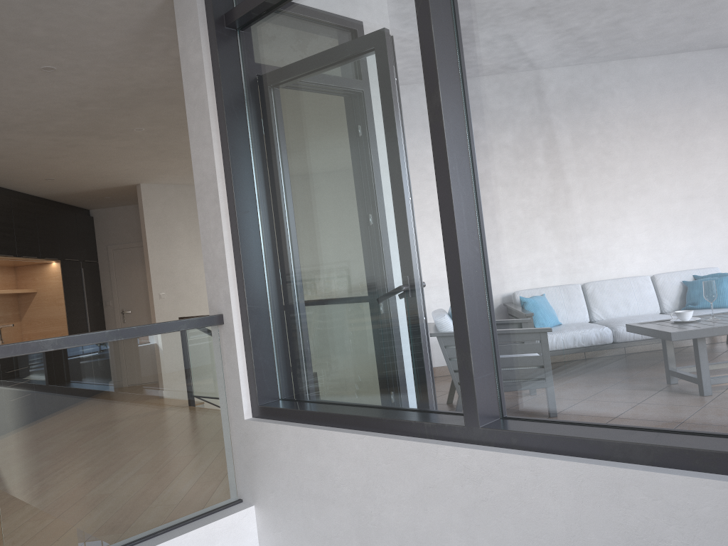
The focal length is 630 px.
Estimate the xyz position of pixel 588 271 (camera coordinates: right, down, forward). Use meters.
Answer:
(0.68, 0.00, 1.90)

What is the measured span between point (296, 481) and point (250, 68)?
1.90m

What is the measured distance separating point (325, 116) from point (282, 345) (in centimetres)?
107

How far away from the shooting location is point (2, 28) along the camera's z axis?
3.28 metres

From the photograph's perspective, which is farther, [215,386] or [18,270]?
[18,270]

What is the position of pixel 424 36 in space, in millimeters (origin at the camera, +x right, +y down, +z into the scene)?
(203, -788, 2102)

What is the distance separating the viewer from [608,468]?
1.72 m

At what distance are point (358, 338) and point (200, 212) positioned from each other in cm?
106

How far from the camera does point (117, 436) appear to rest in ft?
8.58

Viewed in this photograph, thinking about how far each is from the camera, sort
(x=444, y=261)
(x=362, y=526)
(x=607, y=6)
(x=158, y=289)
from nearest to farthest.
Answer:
(x=607, y=6) → (x=444, y=261) → (x=362, y=526) → (x=158, y=289)

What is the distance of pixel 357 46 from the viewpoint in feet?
8.18

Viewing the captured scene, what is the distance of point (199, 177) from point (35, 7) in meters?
1.17

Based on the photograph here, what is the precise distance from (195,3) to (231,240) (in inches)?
44.3

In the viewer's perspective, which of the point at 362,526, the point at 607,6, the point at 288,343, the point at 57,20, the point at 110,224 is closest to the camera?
the point at 607,6

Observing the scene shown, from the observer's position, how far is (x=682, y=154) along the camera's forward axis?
1.69m

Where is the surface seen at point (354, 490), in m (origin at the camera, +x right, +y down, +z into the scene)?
(-0.04, 0.84, 2.45)

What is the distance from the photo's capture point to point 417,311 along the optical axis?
2.38 meters

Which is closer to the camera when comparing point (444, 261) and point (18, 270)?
point (444, 261)

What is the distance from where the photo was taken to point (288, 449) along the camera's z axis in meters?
2.72

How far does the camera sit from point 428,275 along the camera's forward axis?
233cm

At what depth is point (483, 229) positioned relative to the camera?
2.14 metres

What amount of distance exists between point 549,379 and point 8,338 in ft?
25.5

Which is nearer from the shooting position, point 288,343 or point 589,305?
point 589,305
